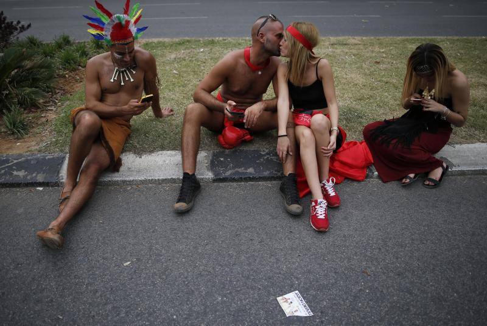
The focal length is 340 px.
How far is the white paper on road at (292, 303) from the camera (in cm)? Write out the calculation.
Opposite edges: (292, 291), (307, 316)
True size: about 17.8 cm
Size in pixels = sqrt((307 - 292)^2 + (316 - 291)^2) = 29 px
Depth = focal length * true size / size in pixels = 340 * 17.8 / 29 = 208.7 cm
